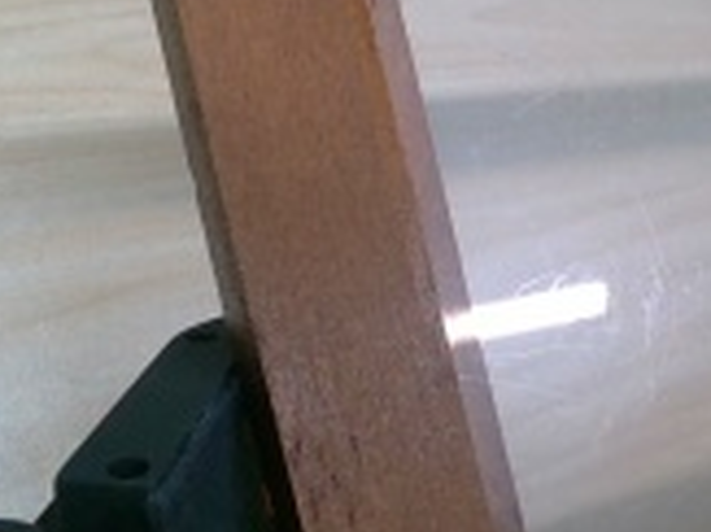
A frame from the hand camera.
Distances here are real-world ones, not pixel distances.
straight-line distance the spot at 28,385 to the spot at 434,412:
85mm
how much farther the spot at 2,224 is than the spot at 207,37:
75mm
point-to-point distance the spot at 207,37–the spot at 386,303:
28mm
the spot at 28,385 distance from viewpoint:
146mm
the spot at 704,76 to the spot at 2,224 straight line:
166mm
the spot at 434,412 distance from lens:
81mm
